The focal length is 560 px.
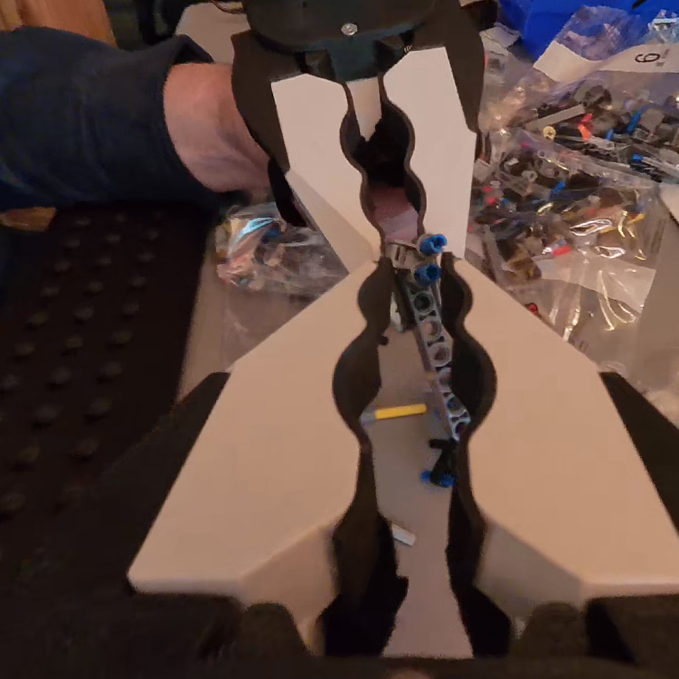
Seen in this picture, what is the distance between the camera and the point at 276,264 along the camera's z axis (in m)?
0.342

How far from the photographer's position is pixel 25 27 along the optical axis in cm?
35.8

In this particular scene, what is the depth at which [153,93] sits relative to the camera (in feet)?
1.061

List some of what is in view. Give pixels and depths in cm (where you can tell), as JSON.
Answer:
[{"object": "grey holed beam", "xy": [435, 346]}, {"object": "yellow axle", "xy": [399, 411], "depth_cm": 27.5}]

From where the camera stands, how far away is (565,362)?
9.2 centimetres

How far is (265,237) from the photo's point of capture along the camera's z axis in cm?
35.0

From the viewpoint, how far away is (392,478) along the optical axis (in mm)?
260

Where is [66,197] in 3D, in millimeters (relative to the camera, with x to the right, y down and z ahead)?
(-164, -91, 376)

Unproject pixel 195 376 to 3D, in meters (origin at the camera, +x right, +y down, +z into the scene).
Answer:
(-0.071, 0.018, 0.311)

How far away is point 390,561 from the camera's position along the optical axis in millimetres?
235

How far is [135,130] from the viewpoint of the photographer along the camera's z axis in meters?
0.332
